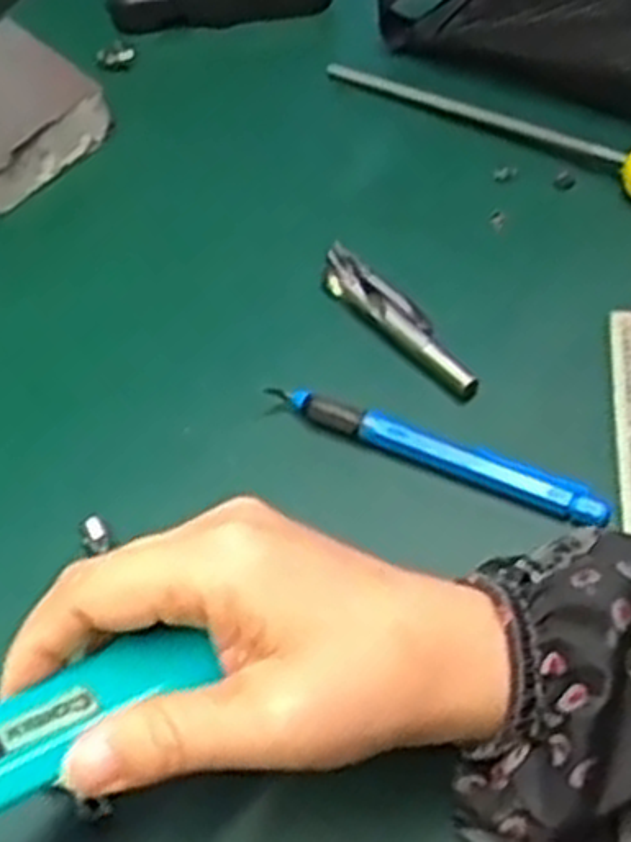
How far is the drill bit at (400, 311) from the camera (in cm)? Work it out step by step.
Edges: (325, 260), (478, 384)
True size across the line of sight ≈ 7.3 cm
Size in the image = √((478 - 325)² + (384 - 260)²) = 197 px
Focal length ≈ 1220 px
Distance = focal length × true size / size in the image = 1220 × 7.3 / 197 = 45.2 cm
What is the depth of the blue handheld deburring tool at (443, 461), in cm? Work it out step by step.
Edges: (266, 390), (612, 516)
True size across the line of sight ≈ 12.6 cm
Size in the image = √((612 - 266)² + (516 - 390)²) = 368 px
Distance = focal length × true size / size in the image = 1220 × 12.6 / 368 = 41.8 cm
